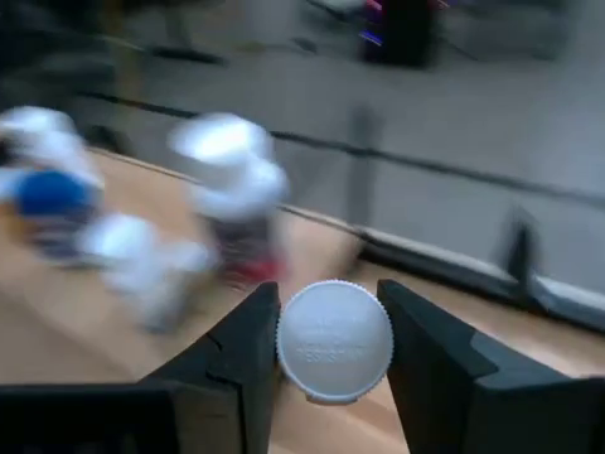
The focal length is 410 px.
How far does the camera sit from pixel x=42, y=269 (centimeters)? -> 37.9 cm
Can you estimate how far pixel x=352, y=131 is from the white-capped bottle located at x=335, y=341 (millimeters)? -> 2001 mm
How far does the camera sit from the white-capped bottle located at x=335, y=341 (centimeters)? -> 9.1 cm
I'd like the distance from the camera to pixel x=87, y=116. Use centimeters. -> 256.8 cm
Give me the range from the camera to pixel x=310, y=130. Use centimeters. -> 207.7 cm
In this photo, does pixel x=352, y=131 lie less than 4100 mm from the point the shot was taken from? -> Yes
